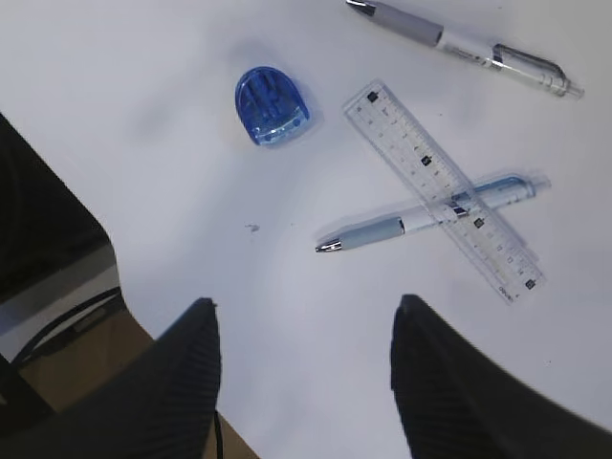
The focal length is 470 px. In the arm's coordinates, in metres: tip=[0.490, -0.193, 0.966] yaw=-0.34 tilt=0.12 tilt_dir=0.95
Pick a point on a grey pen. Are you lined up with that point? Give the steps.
Grey pen: pixel (534, 71)
Going straight down, the gripper lands at: (288, 165)
Error right in the picture ≈ 0.142 m
Error up in the picture ≈ 0.055 m
Picture right, in the arm's axes = (cos(yaw), sin(yaw)) = (cos(-0.34), sin(-0.34)) = (0.943, -0.333)
Picture up, in the arm's axes = (-sin(yaw), cos(yaw)) = (0.333, 0.943)
Move = error right * picture right + error up * picture up = 0.142 * (0.943, -0.333) + 0.055 * (0.333, 0.943) = (0.152, 0.005) m
New position = tip + move = (0.490, -0.193) + (0.152, 0.005) = (0.642, -0.188) m
Distance to move = sqrt(0.152^2 + 0.005^2) = 0.152 m
Lined up (within 0.02 m)? 0.152 >= 0.02, so no
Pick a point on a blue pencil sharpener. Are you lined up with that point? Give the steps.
Blue pencil sharpener: pixel (273, 112)
Going straight down, the gripper lands at: (288, 165)
Error right in the picture ≈ -0.009 m
Error up in the picture ≈ 0.033 m
Picture right, in the arm's axes = (cos(yaw), sin(yaw)) = (cos(-0.34), sin(-0.34)) = (0.943, -0.333)
Picture up, in the arm's axes = (-sin(yaw), cos(yaw)) = (0.333, 0.943)
Move = error right * picture right + error up * picture up = -0.009 * (0.943, -0.333) + 0.033 * (0.333, 0.943) = (0.003, 0.034) m
New position = tip + move = (0.490, -0.193) + (0.003, 0.034) = (0.493, -0.159) m
Distance to move = sqrt(0.003^2 + 0.034^2) = 0.034 m
Lined up (within 0.02 m)? 0.034 >= 0.02, so no
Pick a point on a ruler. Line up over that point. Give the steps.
Ruler: pixel (379, 117)
Going straight down, the gripper lands at: (288, 165)
Error right in the picture ≈ 0.054 m
Error up in the picture ≈ 0.028 m
Picture right, in the arm's axes = (cos(yaw), sin(yaw)) = (cos(-0.34), sin(-0.34)) = (0.943, -0.333)
Picture up, in the arm's axes = (-sin(yaw), cos(yaw)) = (0.333, 0.943)
Move = error right * picture right + error up * picture up = 0.054 * (0.943, -0.333) + 0.028 * (0.333, 0.943) = (0.060, 0.008) m
New position = tip + move = (0.490, -0.193) + (0.060, 0.008) = (0.550, -0.185) m
Distance to move = sqrt(0.060^2 + 0.008^2) = 0.061 m
Already lined up (within 0.02 m)? 0.061 >= 0.02, so no
